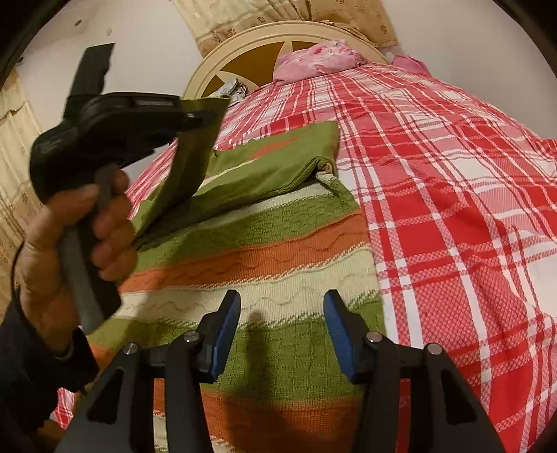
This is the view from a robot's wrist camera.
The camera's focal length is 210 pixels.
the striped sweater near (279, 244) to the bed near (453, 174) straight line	19.3cm
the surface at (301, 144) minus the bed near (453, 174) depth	13.5cm
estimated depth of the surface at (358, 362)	6.5cm
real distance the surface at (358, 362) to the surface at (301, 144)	29.6cm
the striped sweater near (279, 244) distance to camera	17.7cm
